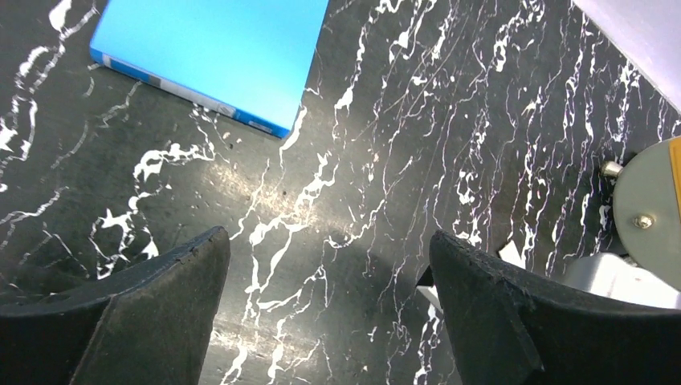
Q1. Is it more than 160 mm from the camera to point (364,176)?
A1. Yes.

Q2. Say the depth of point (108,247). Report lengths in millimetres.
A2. Approximately 264 mm.

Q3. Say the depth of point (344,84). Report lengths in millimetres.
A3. About 358 mm.

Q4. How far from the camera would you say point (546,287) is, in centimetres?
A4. That's 8.5 cm.

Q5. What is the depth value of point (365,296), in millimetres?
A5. The camera is 358 mm from point (365,296).

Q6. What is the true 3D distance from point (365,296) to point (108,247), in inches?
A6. Just about 9.3 in.

